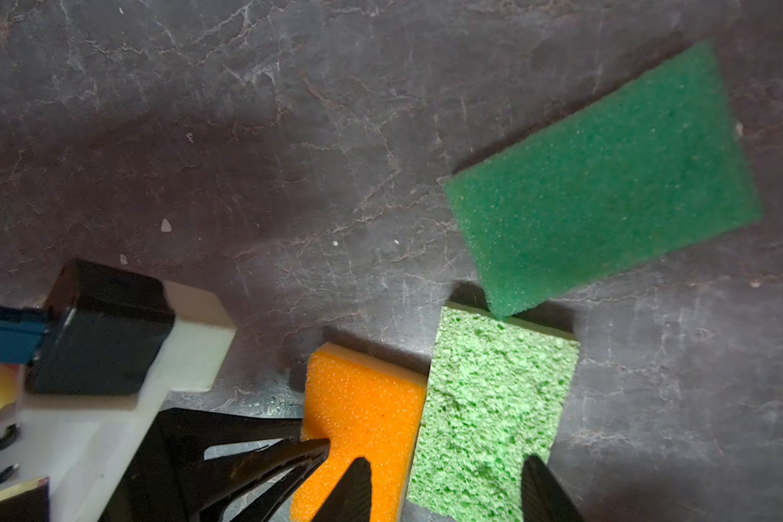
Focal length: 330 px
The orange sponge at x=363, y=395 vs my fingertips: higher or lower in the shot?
higher

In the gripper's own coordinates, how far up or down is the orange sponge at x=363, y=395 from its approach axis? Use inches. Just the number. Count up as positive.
-2.0

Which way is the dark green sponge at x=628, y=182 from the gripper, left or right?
right

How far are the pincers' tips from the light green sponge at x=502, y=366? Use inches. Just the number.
3.3

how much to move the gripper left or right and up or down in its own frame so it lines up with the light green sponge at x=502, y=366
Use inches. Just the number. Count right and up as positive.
1.2, -0.8

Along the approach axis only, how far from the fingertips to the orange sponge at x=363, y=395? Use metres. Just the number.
0.084

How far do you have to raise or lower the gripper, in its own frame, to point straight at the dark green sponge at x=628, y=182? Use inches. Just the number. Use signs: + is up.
2.5

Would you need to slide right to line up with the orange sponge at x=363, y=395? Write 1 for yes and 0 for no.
0

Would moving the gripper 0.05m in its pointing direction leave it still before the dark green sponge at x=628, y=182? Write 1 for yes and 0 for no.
1

